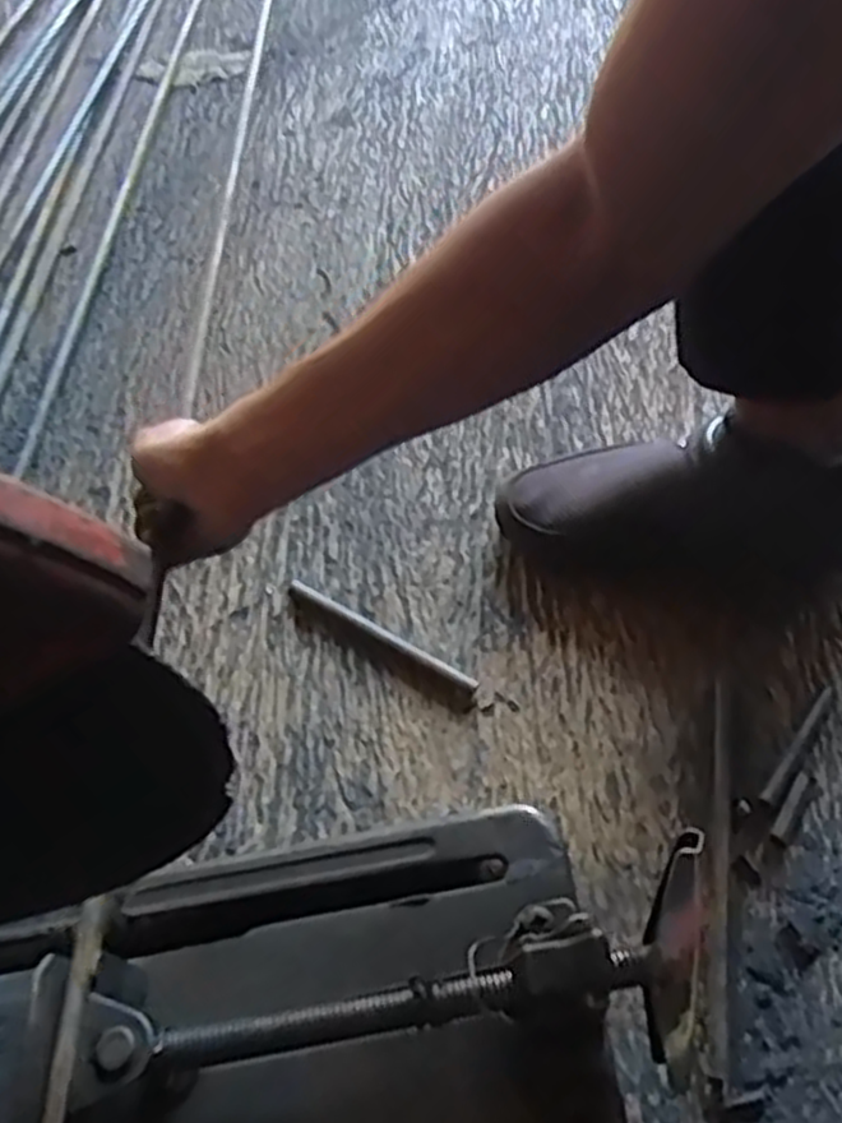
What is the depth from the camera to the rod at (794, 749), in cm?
57.6
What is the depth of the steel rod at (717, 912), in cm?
53.5
